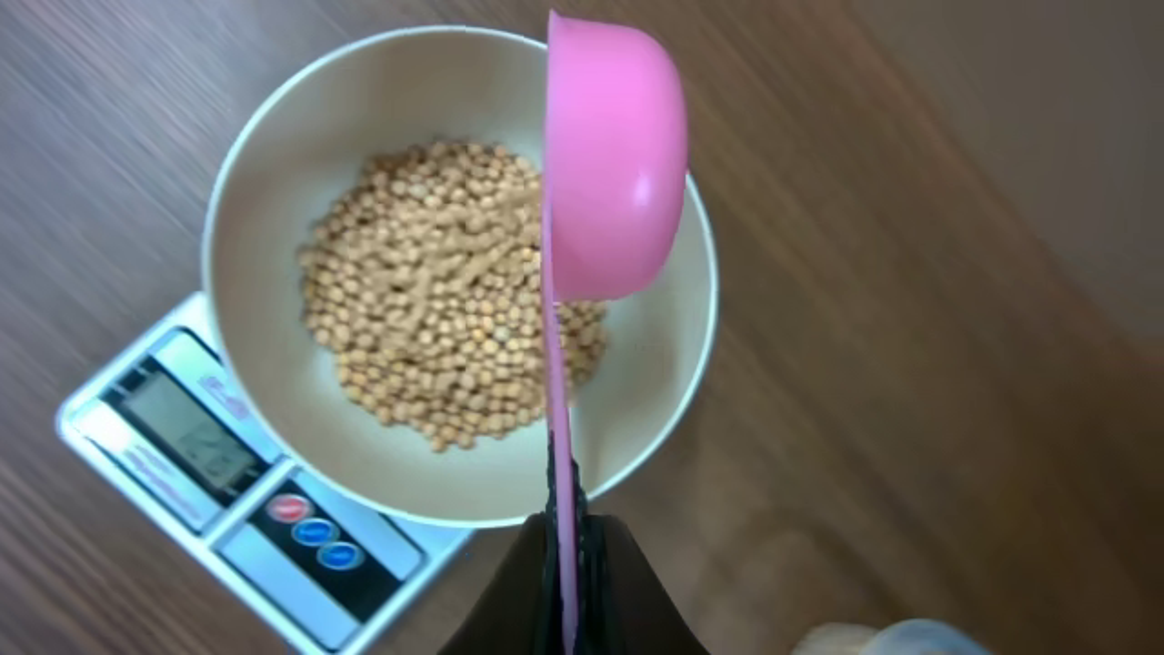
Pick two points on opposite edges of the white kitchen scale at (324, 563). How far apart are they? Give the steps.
Physical size ≈ 15.4 cm
Edge pixels: (120, 354), (403, 608)
Size in the image = √((403 − 120)² + (608 − 354)²) = 380 px
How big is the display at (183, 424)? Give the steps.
Physical size ≈ 5.2 cm
Edge pixels: (141, 385), (237, 475)
Size in the image = √((237 − 141)² + (475 − 385)²) = 132 px
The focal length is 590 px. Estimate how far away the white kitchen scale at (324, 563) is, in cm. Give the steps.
Depth = focal length × physical size ÷ size in the image = 590 × 15.4 ÷ 380 = 23.9 cm
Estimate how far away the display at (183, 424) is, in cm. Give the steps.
Depth = focal length × physical size ÷ size in the image = 590 × 5.2 ÷ 132 = 23.2 cm
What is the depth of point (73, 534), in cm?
23.4
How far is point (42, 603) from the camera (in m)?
0.229
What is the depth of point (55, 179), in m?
0.249
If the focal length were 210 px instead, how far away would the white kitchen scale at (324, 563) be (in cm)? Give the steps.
Depth = focal length × physical size ÷ size in the image = 210 × 15.4 ÷ 380 = 8.5 cm
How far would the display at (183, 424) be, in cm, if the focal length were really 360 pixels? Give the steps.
Depth = focal length × physical size ÷ size in the image = 360 × 5.2 ÷ 132 = 14.2 cm
